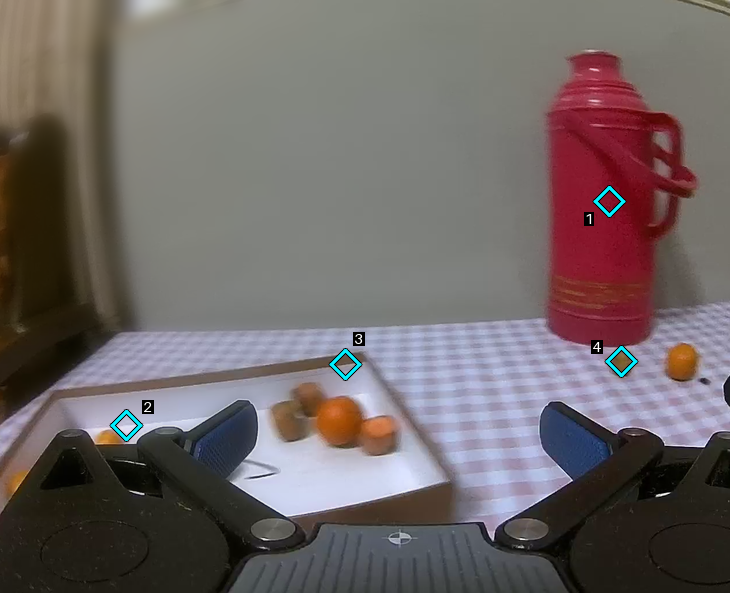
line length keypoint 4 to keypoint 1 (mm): 182
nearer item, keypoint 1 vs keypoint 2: keypoint 2
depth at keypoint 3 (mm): 411
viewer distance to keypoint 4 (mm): 387
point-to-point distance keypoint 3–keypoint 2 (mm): 231
